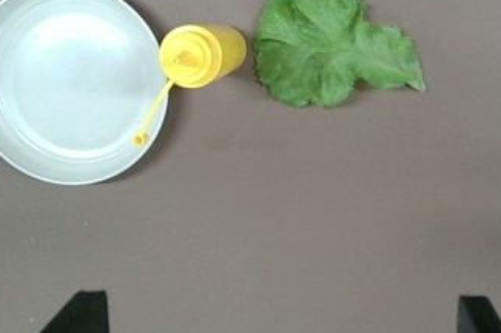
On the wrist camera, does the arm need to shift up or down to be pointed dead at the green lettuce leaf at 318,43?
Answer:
Up
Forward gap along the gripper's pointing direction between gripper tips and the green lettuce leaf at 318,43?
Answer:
Approximately 407 millimeters
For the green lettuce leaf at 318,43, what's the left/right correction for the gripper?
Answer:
6 millimeters to the right
